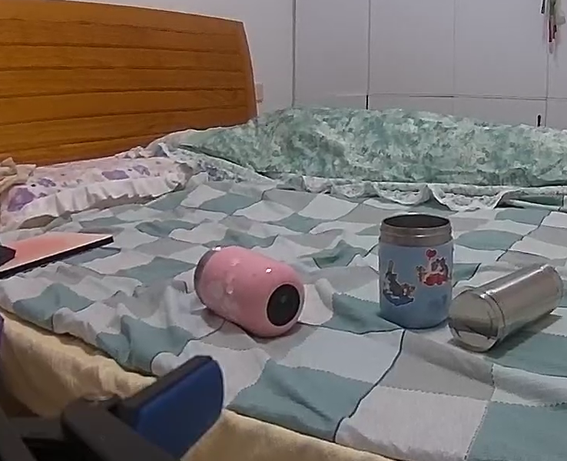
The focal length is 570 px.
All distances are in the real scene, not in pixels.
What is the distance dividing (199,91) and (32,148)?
795mm

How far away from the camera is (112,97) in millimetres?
1814

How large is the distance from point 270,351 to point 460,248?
1.422ft

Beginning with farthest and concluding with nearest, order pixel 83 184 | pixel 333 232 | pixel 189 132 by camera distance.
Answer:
1. pixel 189 132
2. pixel 83 184
3. pixel 333 232

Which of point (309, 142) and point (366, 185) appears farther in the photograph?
point (309, 142)

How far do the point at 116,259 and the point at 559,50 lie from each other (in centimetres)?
195.7

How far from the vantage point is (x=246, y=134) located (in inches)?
65.62

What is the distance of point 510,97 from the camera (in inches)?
87.06

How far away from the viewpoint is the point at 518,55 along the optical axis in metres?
2.157

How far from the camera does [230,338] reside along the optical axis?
0.559 metres

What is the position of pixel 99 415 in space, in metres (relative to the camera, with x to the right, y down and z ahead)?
(-0.032, 0.031, 0.091)

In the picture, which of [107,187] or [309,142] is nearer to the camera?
[107,187]

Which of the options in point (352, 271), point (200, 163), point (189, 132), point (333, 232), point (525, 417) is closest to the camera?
point (525, 417)

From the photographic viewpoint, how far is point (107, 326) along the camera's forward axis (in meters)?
0.590

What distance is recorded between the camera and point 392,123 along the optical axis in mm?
1527

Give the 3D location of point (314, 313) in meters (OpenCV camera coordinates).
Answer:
(0.033, 0.091, 0.629)

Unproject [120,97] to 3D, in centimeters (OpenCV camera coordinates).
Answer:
(-56.5, -43.7, 184.7)

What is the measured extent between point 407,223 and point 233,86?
73.50 inches

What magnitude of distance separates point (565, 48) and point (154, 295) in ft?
6.696

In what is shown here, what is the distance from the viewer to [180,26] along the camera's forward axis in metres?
2.089

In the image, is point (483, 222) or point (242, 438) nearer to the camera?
point (242, 438)

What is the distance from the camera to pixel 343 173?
1.419 metres

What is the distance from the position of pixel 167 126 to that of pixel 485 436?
72.05 inches
